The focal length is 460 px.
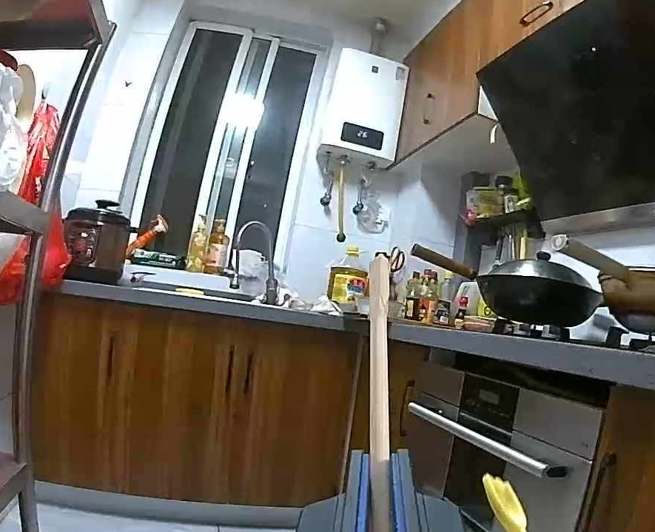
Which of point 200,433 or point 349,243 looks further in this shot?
point 349,243

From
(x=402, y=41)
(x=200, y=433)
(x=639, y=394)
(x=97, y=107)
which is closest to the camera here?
(x=639, y=394)

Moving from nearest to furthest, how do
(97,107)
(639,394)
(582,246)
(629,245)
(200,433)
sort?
1. (639,394)
2. (582,246)
3. (629,245)
4. (200,433)
5. (97,107)

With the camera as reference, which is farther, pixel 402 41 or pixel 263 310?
pixel 402 41

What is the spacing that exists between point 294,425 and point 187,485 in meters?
0.43

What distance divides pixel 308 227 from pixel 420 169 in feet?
1.86

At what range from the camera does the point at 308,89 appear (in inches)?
91.51

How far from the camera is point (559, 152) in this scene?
1.25m

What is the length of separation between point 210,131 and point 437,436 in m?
1.82

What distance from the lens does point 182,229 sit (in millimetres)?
2097

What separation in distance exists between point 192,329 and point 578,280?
1143 mm

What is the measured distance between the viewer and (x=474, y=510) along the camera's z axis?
751 mm

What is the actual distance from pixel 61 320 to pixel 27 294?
0.75m

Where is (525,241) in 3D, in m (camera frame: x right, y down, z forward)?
(0.712, -0.110, 1.559)

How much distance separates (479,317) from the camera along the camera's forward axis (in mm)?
1596

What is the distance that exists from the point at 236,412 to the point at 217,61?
177.9cm

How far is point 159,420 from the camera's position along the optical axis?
4.462ft

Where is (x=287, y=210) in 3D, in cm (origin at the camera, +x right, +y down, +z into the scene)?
(-19.0, -26.6, 215.6)

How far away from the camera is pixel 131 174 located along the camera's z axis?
1949mm

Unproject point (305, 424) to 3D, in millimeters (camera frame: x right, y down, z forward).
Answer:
(-81, 531, 1478)

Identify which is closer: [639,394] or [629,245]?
[639,394]

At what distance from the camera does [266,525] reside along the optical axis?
141.1 cm

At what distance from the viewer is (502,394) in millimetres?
756
